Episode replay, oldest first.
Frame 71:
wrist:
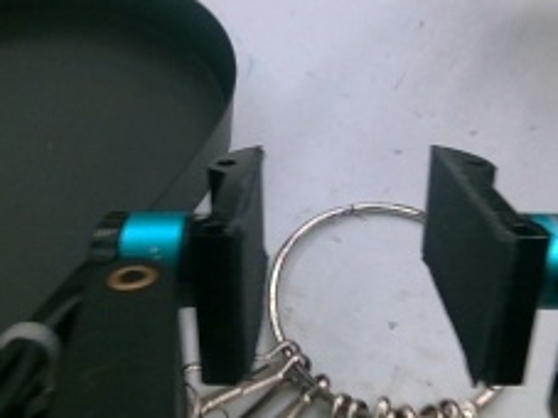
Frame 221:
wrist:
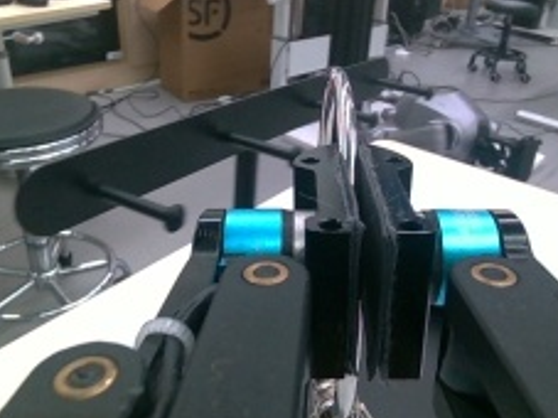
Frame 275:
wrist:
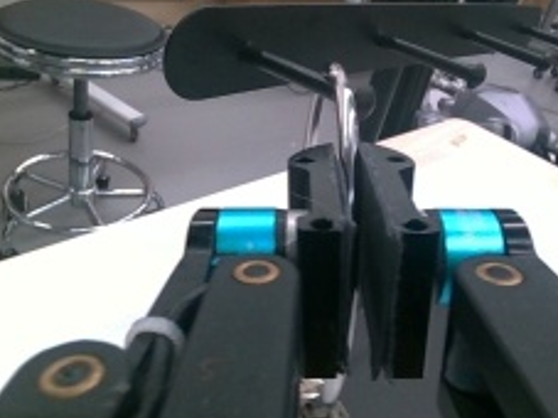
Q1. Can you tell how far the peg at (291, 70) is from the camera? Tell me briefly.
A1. Close to 13.8 centimetres.

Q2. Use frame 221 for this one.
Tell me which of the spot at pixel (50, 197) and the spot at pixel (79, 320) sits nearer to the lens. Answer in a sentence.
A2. Pretty sure it's the spot at pixel (50, 197).

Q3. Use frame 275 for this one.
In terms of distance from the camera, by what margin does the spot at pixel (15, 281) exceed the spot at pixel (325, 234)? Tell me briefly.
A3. About 23.0 centimetres.

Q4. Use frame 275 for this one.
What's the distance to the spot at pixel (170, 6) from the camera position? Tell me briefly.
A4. Approximately 250.0 centimetres.

